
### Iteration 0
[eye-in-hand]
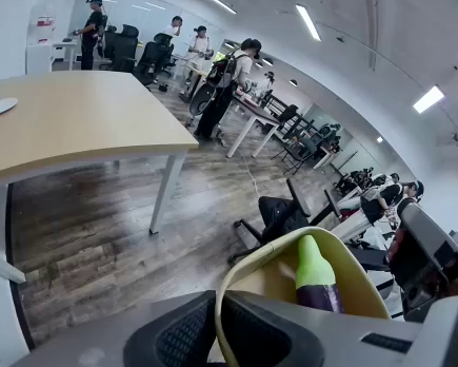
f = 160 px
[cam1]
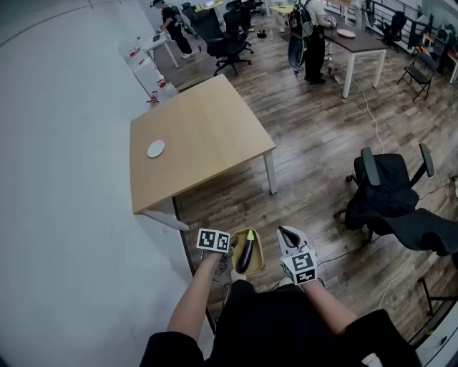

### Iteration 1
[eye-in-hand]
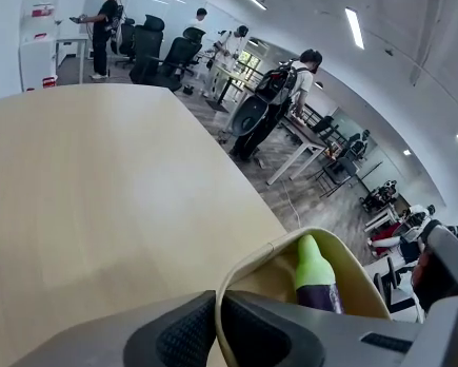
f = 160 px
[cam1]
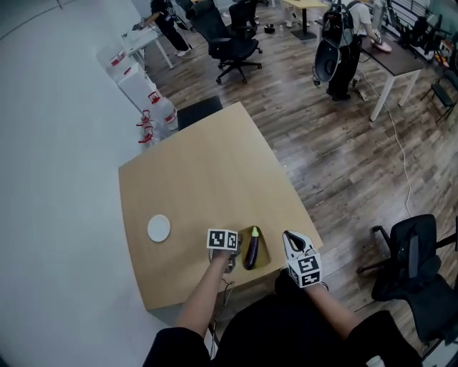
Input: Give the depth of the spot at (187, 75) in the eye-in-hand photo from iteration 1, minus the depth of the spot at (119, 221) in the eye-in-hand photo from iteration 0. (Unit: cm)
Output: 314 cm.
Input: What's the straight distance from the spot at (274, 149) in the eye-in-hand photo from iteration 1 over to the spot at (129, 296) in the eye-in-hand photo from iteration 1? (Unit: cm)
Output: 315 cm.
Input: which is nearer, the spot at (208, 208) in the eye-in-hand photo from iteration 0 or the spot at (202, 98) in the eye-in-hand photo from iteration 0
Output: The spot at (208, 208) in the eye-in-hand photo from iteration 0.
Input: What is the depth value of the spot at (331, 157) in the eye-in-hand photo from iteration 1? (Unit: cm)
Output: 387 cm.
